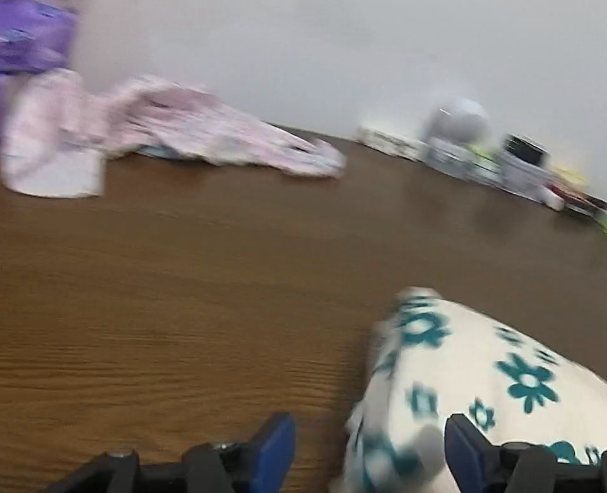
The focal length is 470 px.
The distance from the camera to the surface at (274, 10) is 0.660 m.
From where the picture was taken, the soft pack at (14, 40) is about 0.397 m away.
The estimated depth of the crumpled garment at (163, 137) from the camera is 0.482 m.
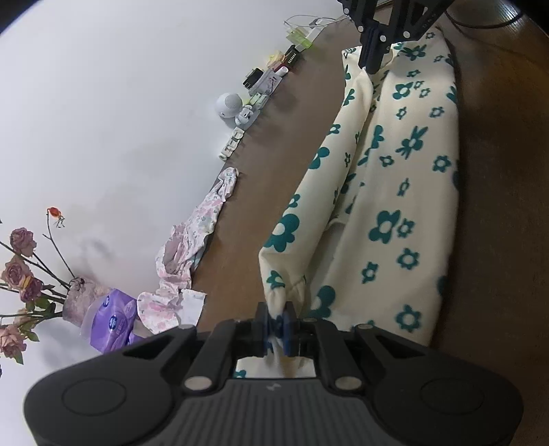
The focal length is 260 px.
The distance from the camera to the brown wooden table at (275, 192) is 0.347 m.
From where the picture was taken, the surface at (373, 220) is about 0.174 m away.
The estimated depth of the surface at (483, 187) from the camera is 0.115 m.
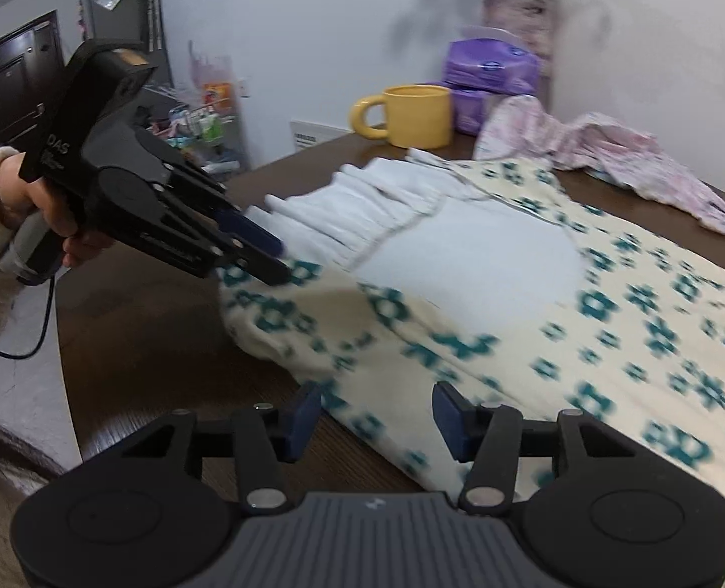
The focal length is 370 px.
The distance from the camera to the surface at (276, 121) is 1.369 m.
From where the picture was taken, the dress at (529, 327) is about 0.217 m away.
The estimated depth of the surface at (376, 486) from the camera is 0.157 m.
